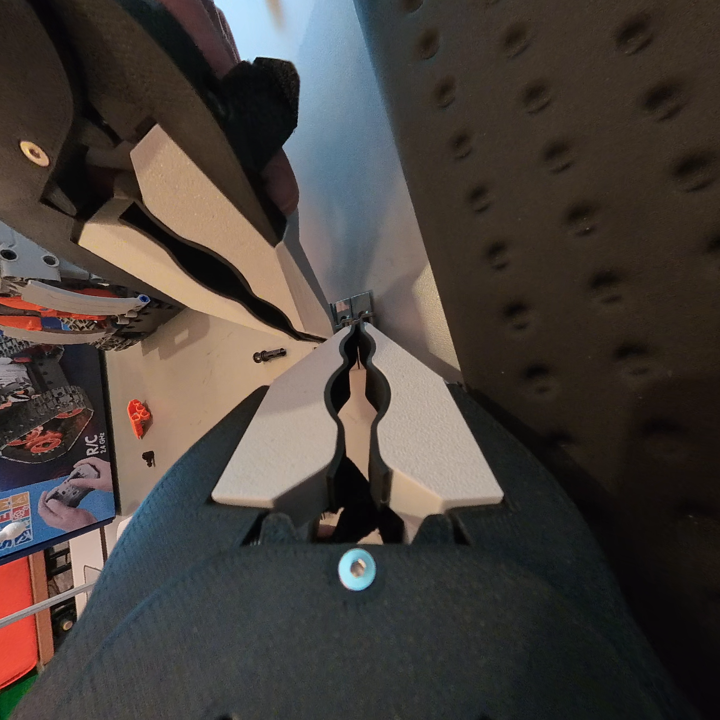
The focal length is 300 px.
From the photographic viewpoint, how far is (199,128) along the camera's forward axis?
75 mm

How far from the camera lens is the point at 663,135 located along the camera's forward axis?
0.264 feet

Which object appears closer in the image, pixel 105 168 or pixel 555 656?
pixel 555 656

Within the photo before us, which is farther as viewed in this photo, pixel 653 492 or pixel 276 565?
pixel 653 492

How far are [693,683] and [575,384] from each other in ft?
0.267

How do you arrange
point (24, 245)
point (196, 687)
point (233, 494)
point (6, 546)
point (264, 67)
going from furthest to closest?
1. point (6, 546)
2. point (24, 245)
3. point (264, 67)
4. point (233, 494)
5. point (196, 687)

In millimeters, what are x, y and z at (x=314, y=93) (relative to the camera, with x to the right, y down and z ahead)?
(-26, -154, 174)

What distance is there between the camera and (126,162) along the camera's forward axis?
9.6 cm

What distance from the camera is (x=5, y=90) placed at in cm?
6.8

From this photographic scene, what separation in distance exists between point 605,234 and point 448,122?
0.069 meters

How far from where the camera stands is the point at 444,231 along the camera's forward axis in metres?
0.116

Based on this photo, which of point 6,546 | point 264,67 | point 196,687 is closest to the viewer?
point 196,687

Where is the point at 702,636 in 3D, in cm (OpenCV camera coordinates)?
(8.8, 7.1, 7.8)

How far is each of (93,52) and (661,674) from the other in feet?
0.489

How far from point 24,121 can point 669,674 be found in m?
0.218

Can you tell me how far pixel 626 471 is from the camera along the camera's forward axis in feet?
0.282

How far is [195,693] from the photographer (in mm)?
38

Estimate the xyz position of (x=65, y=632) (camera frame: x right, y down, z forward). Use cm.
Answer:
(-116.9, 107.8, 119.7)

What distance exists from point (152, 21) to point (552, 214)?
4.39 inches

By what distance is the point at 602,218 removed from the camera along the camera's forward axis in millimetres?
88

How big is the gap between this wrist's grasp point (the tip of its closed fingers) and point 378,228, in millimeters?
52

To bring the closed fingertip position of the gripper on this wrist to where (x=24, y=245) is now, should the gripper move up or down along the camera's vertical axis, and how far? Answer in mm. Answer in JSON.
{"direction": "up", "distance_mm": 49}

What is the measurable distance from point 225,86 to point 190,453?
98mm

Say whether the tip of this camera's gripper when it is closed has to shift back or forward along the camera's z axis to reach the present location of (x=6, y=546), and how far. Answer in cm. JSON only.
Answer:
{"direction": "forward", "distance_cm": 13.4}

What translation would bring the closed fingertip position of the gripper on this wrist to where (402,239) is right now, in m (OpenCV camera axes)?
(0.021, -0.043, -0.006)

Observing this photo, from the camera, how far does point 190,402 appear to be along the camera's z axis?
0.855 ft
